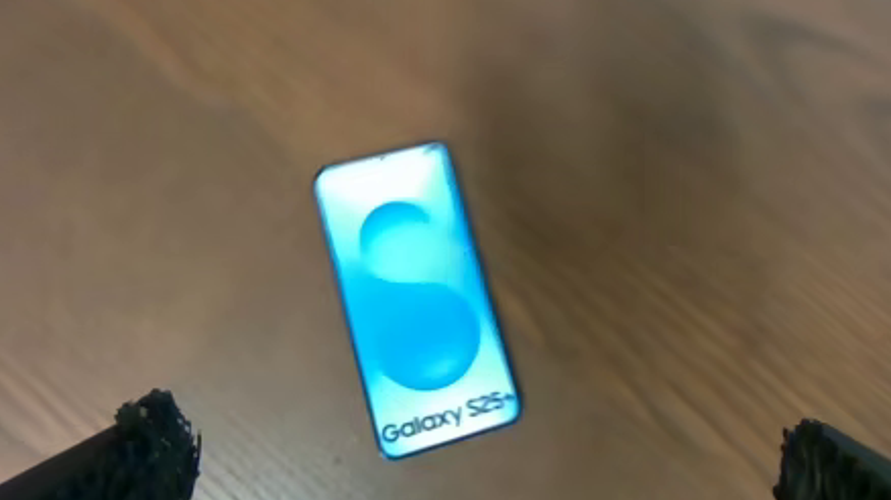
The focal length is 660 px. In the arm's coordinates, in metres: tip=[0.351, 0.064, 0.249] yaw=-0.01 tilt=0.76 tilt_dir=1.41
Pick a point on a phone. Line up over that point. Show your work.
Phone: at (409, 275)
Going straight down, the gripper lands at: (408, 429)
Error right in the image ≈ -0.004 m
Error up in the image ≈ 0.078 m
Image right, in the arm's axes = (cos(yaw), sin(yaw)) = (cos(-0.01), sin(-0.01)) = (1.000, -0.010)
Image up, in the arm's axes = (-sin(yaw), cos(yaw)) = (0.010, 1.000)
Move = error right × image right + error up × image up = -0.004 × (1.000, -0.010) + 0.078 × (0.010, 1.000) = (-0.003, 0.078) m
Target = tip + move = (0.351, 0.064) + (-0.003, 0.078) = (0.348, 0.142) m
Distance to move = √((-0.003)² + 0.078²) = 0.078 m
Lined up already (within 0.02 m)? 0.078 ≥ 0.02, so no
